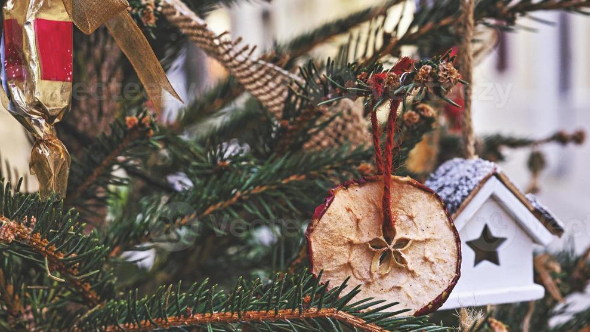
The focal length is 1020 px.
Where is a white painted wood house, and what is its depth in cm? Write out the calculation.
Location: (493, 231)
Edges: (472, 160), (512, 300)
Span in the image = sqrt((512 - 472)^2 + (300 - 160)^2) = 146 px
Actual span ≈ 7.5 cm
Depth = focal length * actual span / span in the image = 1020 * 7.5 / 146 = 52.4 cm
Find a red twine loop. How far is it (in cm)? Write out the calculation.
Location: (390, 144)
Edges: (385, 239), (401, 58)
Span in the image = sqrt((401 - 385)^2 + (239 - 58)^2) = 182 px
Actual span ≈ 7.5 cm
Depth = focal length * actual span / span in the image = 1020 * 7.5 / 182 = 42.0 cm
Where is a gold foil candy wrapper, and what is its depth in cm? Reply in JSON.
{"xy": [39, 73], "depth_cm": 43.7}
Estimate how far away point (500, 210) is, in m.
0.524
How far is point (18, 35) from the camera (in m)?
0.436
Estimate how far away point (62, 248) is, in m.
0.438
